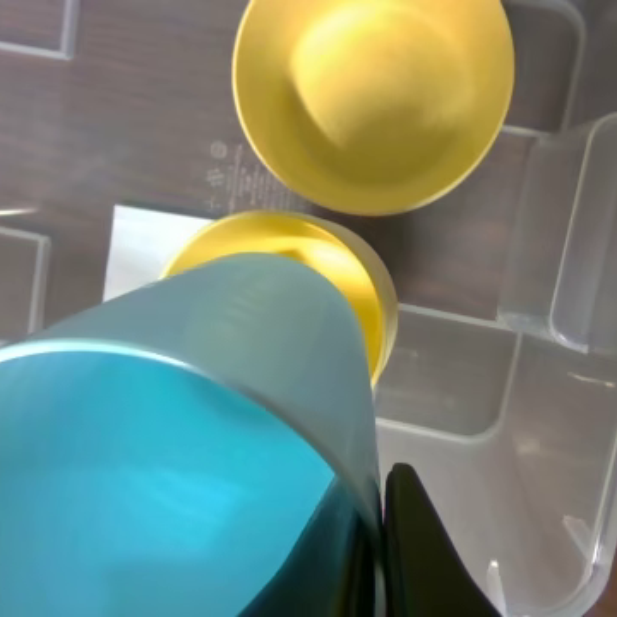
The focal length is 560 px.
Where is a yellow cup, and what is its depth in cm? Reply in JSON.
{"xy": [372, 77], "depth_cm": 26.6}
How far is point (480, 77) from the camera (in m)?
0.24
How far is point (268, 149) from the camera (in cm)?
24.1
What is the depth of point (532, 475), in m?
0.32
